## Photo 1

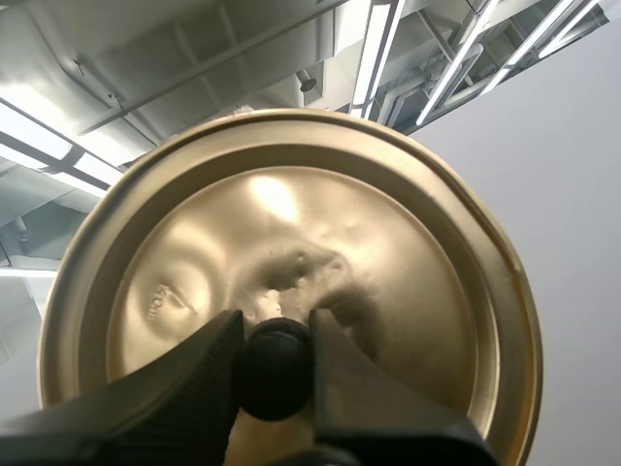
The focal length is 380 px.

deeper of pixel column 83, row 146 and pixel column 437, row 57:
pixel column 437, row 57
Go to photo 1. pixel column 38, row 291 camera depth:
7 feet
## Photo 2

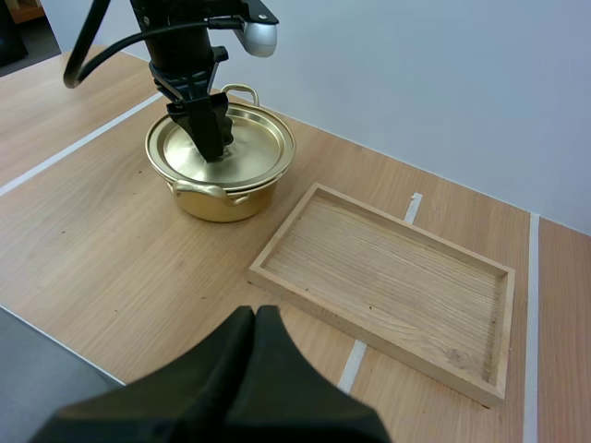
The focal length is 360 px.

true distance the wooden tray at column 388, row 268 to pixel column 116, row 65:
2 feet
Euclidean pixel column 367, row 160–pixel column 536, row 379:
1 foot
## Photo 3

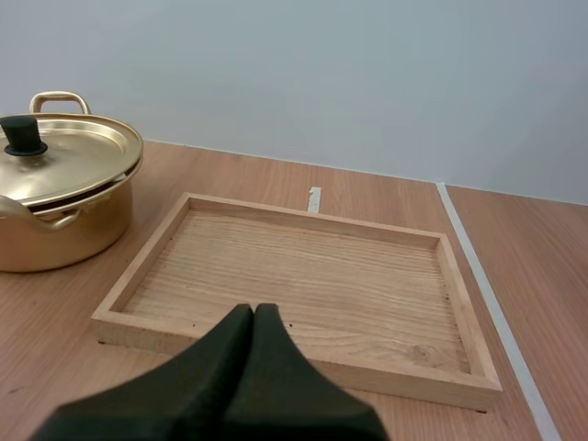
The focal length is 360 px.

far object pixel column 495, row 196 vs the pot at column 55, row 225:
pixel column 495, row 196
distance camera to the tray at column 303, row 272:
1 foot
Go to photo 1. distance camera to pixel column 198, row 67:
4 feet
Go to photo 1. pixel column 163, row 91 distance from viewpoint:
4 feet
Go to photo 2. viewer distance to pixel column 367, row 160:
2 feet
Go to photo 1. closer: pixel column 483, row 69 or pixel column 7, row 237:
pixel column 7, row 237
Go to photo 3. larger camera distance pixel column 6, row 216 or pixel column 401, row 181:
pixel column 401, row 181
